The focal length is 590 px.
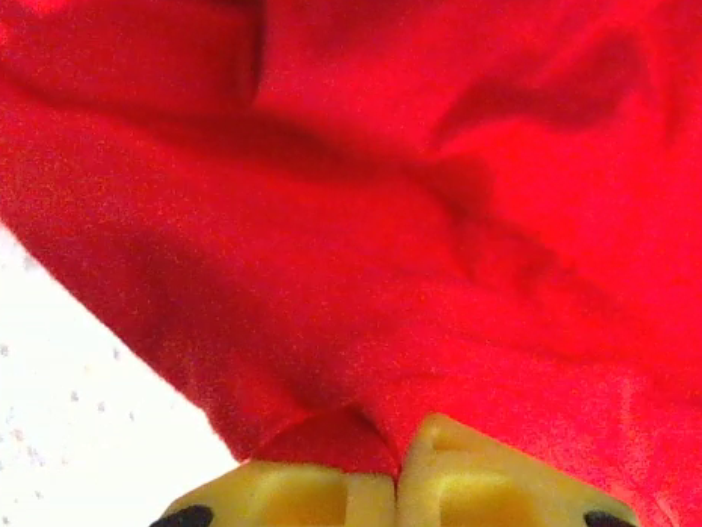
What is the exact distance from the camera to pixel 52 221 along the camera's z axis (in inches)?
5.86

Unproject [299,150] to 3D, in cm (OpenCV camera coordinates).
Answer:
(-1.4, -3.2, 16.4)

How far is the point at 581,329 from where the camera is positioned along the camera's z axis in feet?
0.702

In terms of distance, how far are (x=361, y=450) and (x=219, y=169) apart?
9.9cm

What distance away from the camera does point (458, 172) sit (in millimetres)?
177

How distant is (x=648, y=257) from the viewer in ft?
0.707

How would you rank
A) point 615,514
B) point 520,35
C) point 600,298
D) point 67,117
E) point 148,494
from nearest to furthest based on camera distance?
1. point 615,514
2. point 67,117
3. point 520,35
4. point 148,494
5. point 600,298

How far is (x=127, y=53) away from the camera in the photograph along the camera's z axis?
146mm

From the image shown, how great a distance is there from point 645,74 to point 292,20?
11.8cm

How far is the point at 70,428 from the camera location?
178mm

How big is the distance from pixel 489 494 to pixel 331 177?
11.2 cm

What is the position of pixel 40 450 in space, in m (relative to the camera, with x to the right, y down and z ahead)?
(-0.090, 0.054, 0.177)

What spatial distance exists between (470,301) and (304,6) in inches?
4.08

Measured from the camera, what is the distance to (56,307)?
0.164 metres

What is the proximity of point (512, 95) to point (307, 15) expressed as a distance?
0.218ft

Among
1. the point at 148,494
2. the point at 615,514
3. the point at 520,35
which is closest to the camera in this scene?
the point at 615,514

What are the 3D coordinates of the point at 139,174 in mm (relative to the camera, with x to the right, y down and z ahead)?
(-53, -23, 150)

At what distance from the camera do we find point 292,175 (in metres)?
0.165

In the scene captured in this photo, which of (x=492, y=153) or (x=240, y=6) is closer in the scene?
(x=240, y=6)

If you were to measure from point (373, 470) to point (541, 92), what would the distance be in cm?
14.2

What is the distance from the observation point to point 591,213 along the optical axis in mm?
198

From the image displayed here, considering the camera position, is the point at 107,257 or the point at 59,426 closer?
the point at 107,257

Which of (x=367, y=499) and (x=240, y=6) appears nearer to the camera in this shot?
(x=367, y=499)
